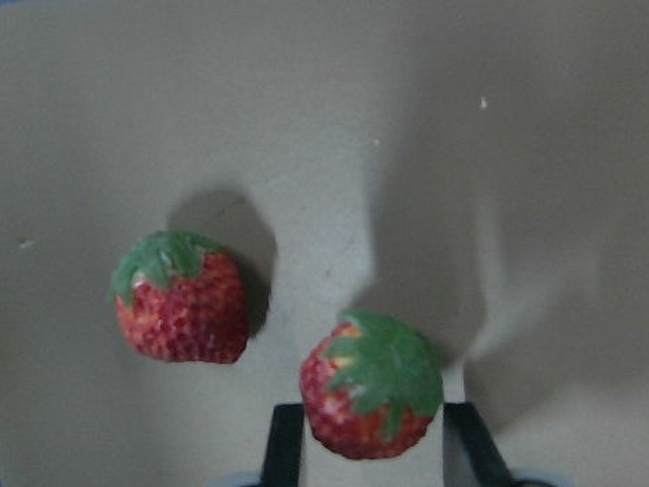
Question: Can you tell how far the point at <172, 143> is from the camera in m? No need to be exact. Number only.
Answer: 0.16

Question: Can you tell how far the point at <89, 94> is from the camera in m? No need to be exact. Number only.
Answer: 0.17

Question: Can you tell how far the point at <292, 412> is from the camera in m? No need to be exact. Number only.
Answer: 0.15

